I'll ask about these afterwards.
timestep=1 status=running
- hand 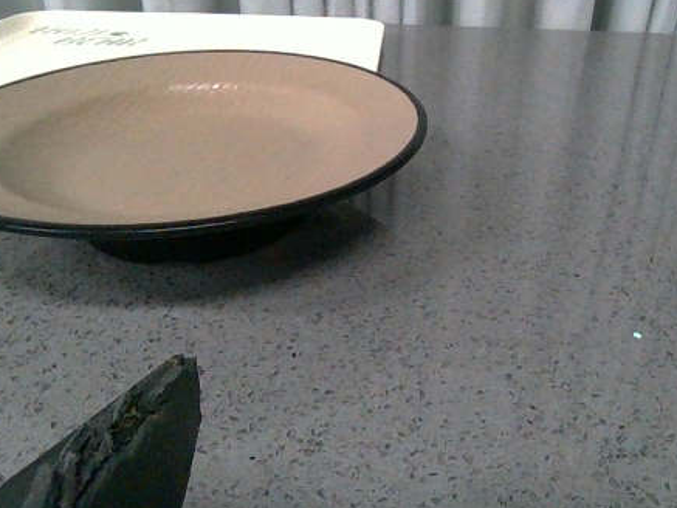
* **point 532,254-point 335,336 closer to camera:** point 335,336
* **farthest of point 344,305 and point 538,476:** point 344,305
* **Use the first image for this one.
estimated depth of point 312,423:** 19.1 cm
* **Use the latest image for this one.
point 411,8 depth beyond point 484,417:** 48.3 cm
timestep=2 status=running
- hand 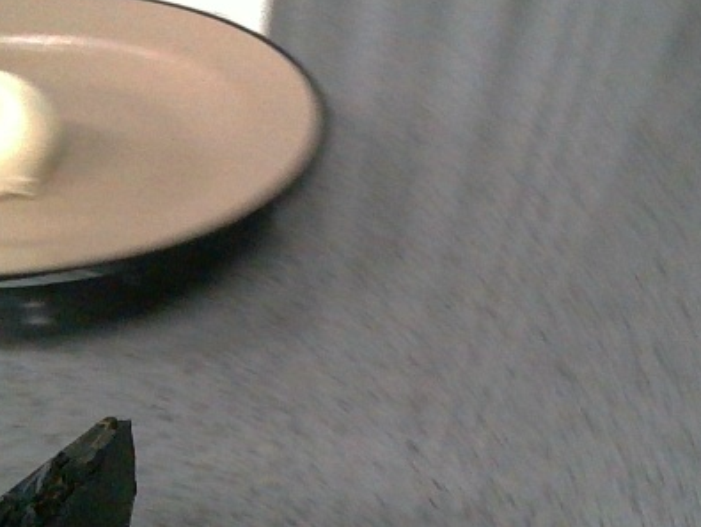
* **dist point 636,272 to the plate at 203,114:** 20.0 cm
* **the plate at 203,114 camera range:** 30.9 cm
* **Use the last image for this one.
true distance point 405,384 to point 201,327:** 7.3 cm
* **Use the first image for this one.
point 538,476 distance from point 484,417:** 2.5 cm
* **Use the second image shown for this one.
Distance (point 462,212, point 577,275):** 6.1 cm
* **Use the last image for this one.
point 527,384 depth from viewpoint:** 24.4 cm
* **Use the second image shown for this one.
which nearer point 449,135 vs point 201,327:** point 201,327
